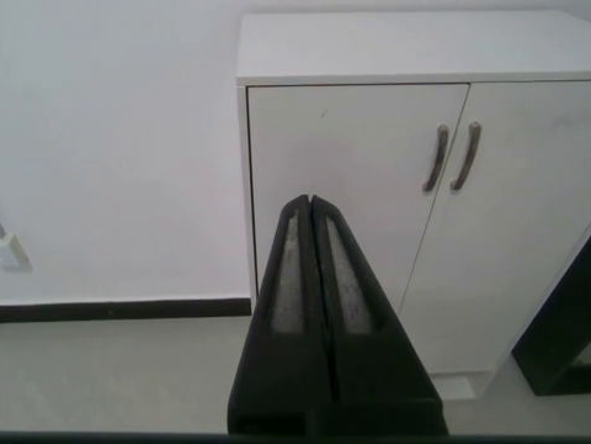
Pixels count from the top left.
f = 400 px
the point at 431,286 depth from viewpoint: 62.3 cm.
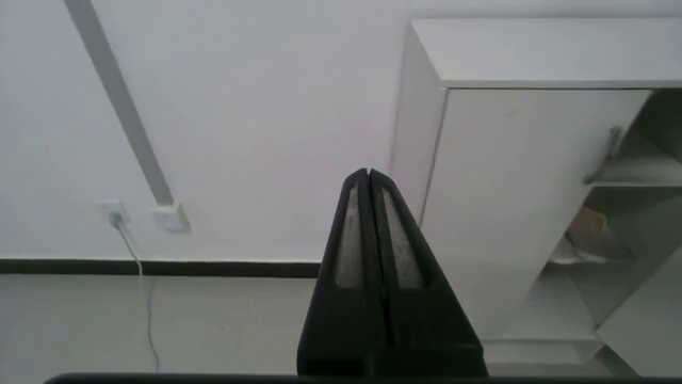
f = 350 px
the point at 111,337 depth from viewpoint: 91.3 cm.
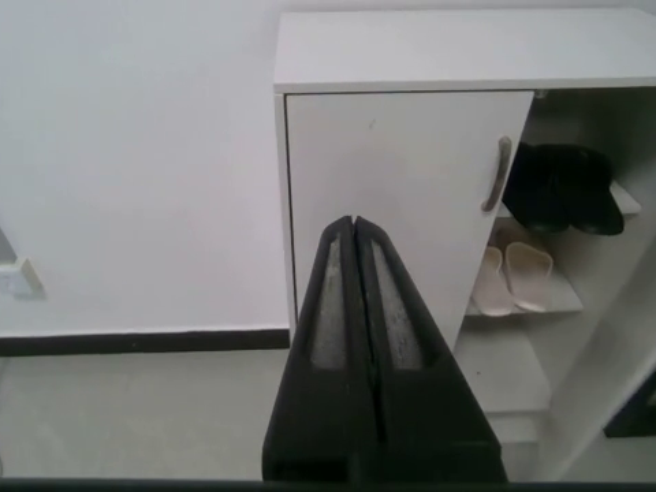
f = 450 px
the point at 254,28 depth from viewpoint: 59.4 cm.
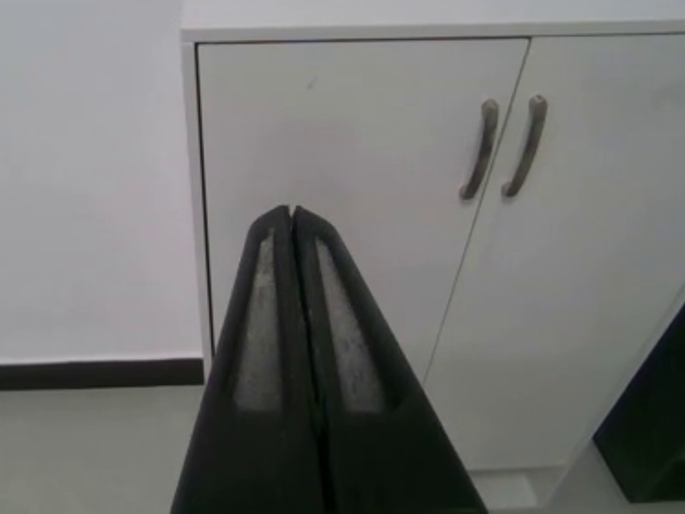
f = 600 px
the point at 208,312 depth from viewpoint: 53.8 cm.
